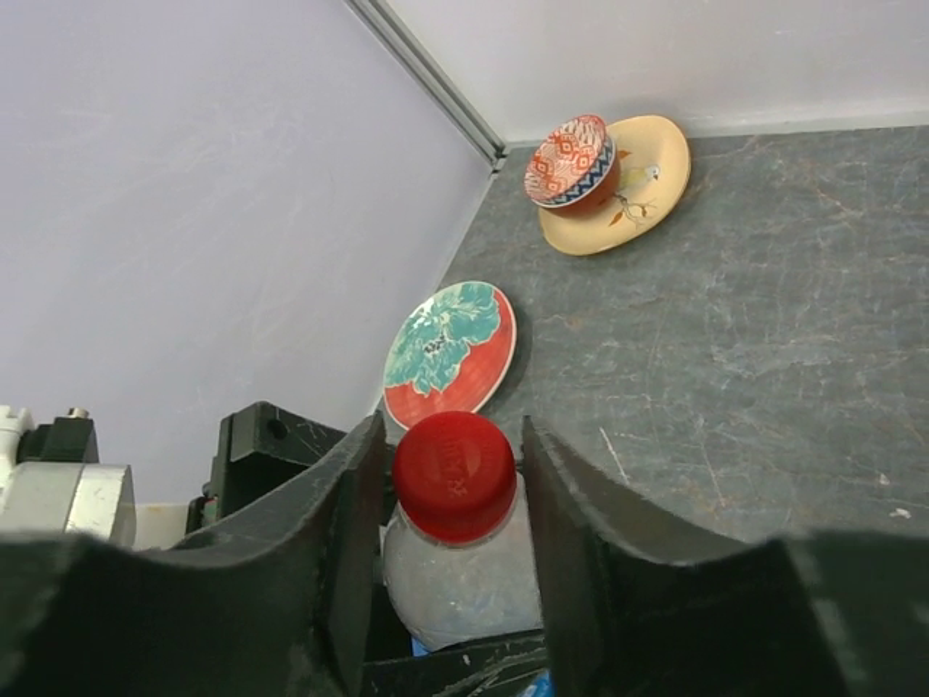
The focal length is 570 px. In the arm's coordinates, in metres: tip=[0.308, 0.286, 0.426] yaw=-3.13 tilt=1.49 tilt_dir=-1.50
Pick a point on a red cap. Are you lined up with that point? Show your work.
Red cap: at (453, 461)
Going straight down, the gripper lands at: (461, 432)
Offset right in the picture ≈ 0.000 m
Offset up in the picture ≈ -0.009 m
Picture right, in the arm's axes = (cos(yaw), sin(yaw)) = (cos(-3.13), sin(-3.13)) = (-1.000, -0.012)
Picture up, in the arm's axes = (-sin(yaw), cos(yaw)) = (0.012, -1.000)
Move = offset right × picture right + offset up × picture up = 0.000 × (-1.000, -0.012) + (-0.009) × (0.012, -1.000) = (0.000, 0.009) m
New position = tip + move = (0.308, 0.286) + (0.000, 0.009) = (0.308, 0.295) m
Distance to move = √(0.000² + 0.009²) = 0.009 m
Lined up (within 0.02 m)? 0.009 < 0.02, so yes
